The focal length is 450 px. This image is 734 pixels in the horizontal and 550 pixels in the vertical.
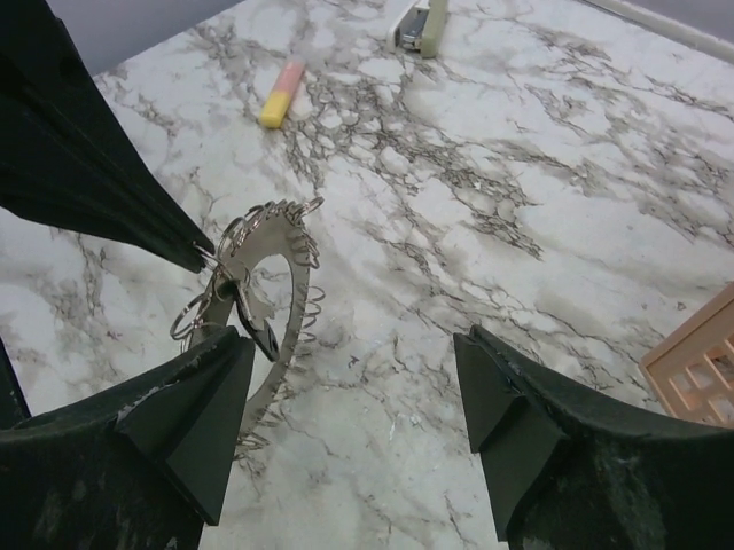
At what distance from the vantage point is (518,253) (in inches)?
14.32

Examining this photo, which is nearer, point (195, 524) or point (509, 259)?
point (195, 524)

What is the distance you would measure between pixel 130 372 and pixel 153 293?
0.070 meters

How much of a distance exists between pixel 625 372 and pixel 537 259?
10.5cm

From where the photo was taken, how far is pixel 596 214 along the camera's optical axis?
0.376 meters

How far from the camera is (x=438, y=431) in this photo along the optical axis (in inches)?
11.76

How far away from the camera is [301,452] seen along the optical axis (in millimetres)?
300

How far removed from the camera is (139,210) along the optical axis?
161 mm

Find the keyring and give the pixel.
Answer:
[262, 236]

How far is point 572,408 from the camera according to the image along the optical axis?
0.078 meters

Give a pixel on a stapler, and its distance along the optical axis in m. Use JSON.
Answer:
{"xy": [420, 24], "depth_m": 0.506}

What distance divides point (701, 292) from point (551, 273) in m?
0.108

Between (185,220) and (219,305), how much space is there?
0.127 ft

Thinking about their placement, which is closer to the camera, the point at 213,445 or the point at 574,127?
the point at 213,445

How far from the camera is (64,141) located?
0.463 feet

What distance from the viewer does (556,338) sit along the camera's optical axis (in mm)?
323

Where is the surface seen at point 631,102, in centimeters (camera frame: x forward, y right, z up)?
(44.1, 25.9, 17.5)

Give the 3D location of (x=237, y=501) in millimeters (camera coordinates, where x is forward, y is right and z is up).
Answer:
(288, -86, -144)

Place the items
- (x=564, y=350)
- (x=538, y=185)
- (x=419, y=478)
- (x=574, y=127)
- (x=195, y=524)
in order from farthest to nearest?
(x=574, y=127)
(x=538, y=185)
(x=564, y=350)
(x=419, y=478)
(x=195, y=524)
